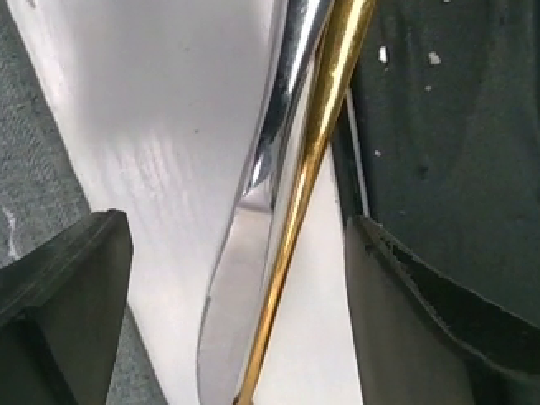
For this image, is the camera closer to point (x=114, y=323) or not, when compared with point (x=151, y=144)? (yes/no)
yes

For this image, is the camera closer to point (x=291, y=341) or not, when compared with point (x=33, y=316)? (yes/no)
no

For this image, is the camera closer to point (x=27, y=395) or not, when compared with point (x=400, y=95)? (yes/no)
yes

